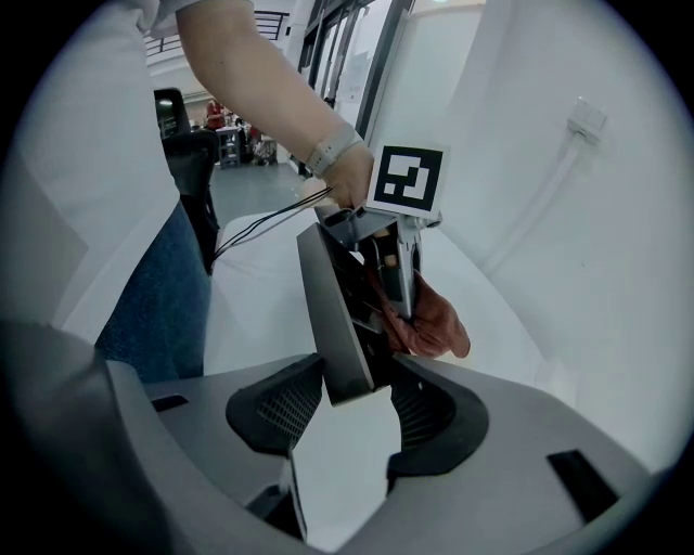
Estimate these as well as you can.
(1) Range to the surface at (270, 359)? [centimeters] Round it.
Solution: 16cm
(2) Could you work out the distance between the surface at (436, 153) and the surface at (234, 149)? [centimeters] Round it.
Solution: 332cm
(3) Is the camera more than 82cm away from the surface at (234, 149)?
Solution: yep
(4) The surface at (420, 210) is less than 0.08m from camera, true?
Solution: nope
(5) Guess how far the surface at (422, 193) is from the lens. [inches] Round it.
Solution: 5in
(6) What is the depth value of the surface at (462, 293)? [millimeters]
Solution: 318mm
